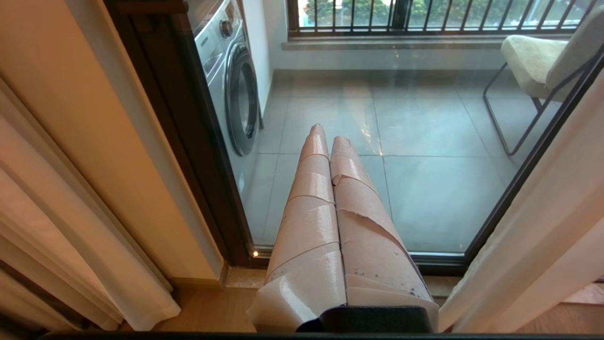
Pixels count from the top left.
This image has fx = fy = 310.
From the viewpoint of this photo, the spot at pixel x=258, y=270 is 121.1 cm away.
